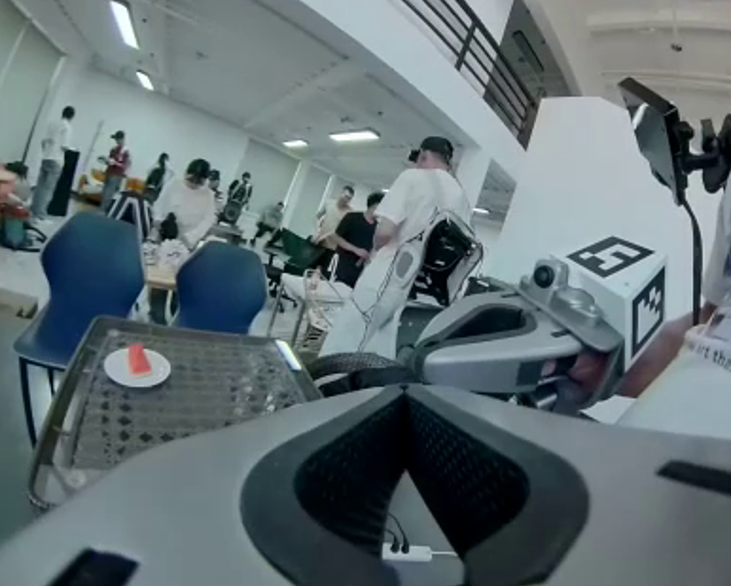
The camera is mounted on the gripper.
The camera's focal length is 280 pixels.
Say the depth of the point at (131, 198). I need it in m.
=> Roughly 1.580 m
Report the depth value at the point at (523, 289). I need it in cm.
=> Roughly 22.1 cm
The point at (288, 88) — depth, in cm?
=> Roughly 319.8 cm
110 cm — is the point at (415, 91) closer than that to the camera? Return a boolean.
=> False
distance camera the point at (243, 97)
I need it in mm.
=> Roughly 3999 mm
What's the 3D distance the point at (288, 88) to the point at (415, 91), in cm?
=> Roughly 217.7 cm
